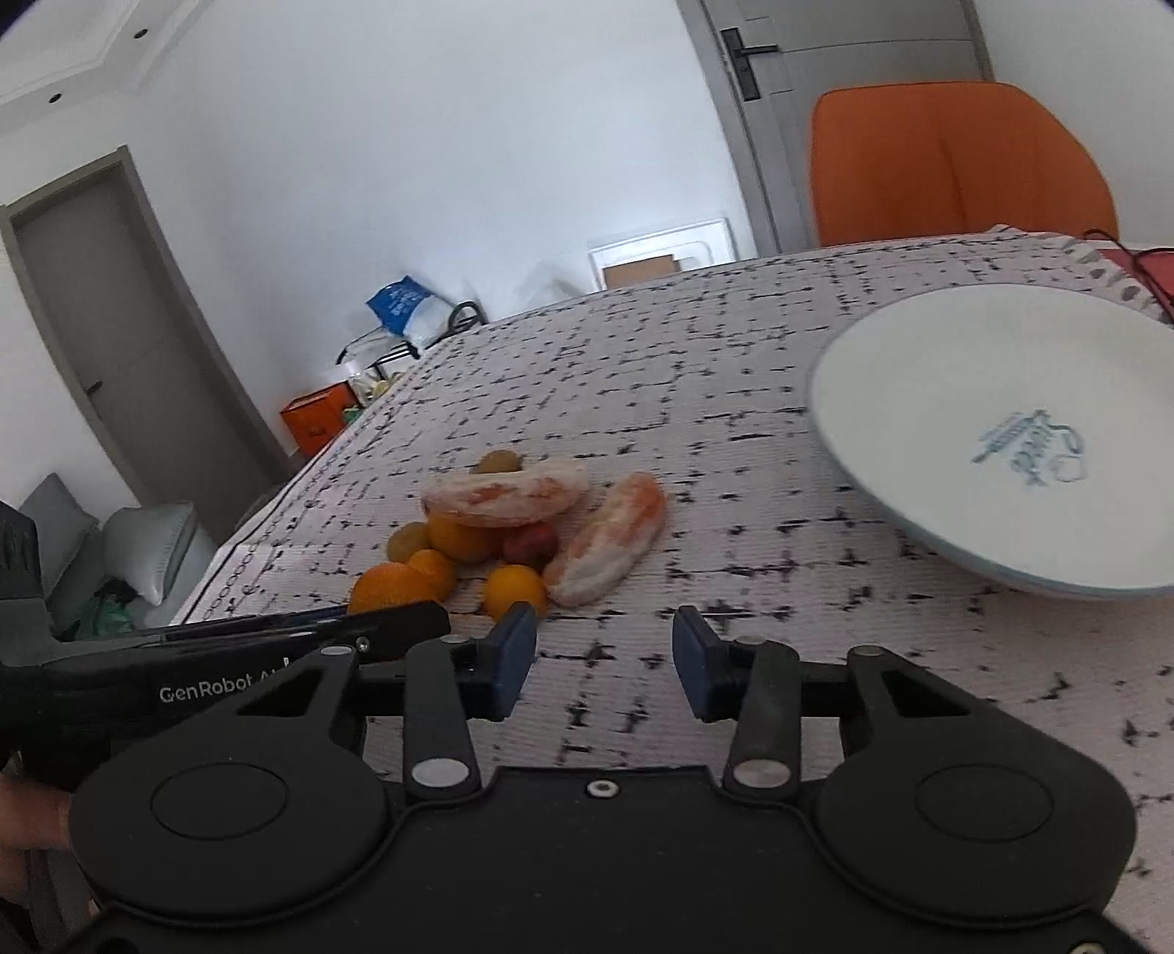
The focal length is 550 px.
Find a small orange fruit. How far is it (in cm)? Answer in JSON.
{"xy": [511, 584], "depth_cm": 20.1}
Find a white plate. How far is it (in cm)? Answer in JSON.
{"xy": [1004, 419], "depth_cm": 19.4}
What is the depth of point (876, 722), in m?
0.064
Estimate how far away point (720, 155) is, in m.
1.396
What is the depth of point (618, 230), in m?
1.635
